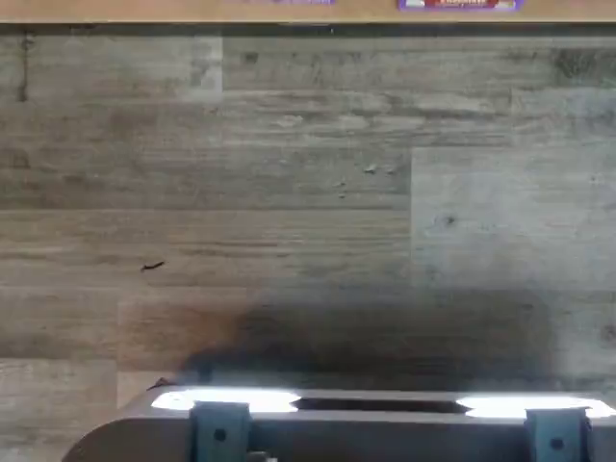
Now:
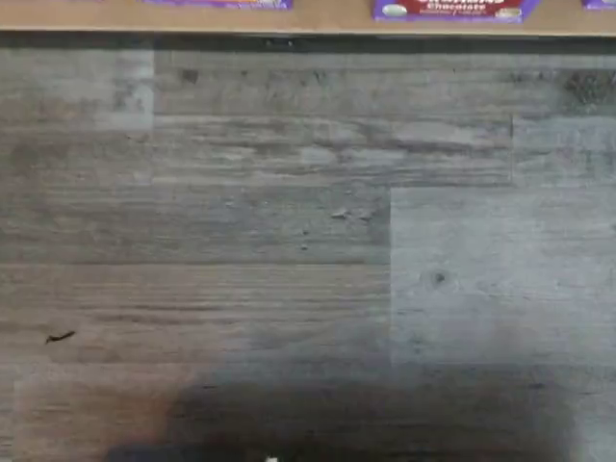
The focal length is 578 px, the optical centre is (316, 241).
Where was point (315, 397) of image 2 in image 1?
[351, 313]
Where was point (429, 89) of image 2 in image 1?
[444, 67]
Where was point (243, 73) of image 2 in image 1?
[293, 55]
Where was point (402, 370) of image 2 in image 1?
[420, 292]
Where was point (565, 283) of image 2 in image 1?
[552, 224]
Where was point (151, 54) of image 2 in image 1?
[220, 40]
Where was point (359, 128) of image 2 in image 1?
[387, 99]
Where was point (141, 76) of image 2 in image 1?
[213, 58]
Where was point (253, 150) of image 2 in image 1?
[302, 118]
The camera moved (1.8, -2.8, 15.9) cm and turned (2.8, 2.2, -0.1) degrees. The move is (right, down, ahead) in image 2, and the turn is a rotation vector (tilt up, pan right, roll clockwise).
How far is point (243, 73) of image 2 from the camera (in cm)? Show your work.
Match in image 1: (293, 55)
Lens distortion: small
With the camera's turn undone = (293, 55) rotated by (-2.8, -2.2, 0.1) degrees = (272, 85)
Disparity in x = 272 - 243 = 29 px
Pixels from centre = 272 - 316 = -44 px
Depth = (focal length * move right - pixels from centre * move ahead) / disparity = (578 * 1.8 - (-44) * 15.9) / 29 = (1040.4 - (-699.6)) / 29 = 1740 / 29 = 60.0 cm
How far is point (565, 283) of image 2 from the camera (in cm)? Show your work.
Match in image 1: (552, 224)
Lens distortion: small
With the camera's turn undone = (552, 224) rotated by (-2.8, -2.2, 0.1) degrees = (526, 253)
Disparity in x = 526 - 565 = -39 px
Pixels from centre = 526 - 316 = 210 px
Depth = (focal length * move right - pixels from centre * move ahead) / disparity = (578 * 1.8 - 210 * 15.9) / (-39) = (1040.4 - 3339) / (-39) = -2298.6 / (-39) = 58.9 cm
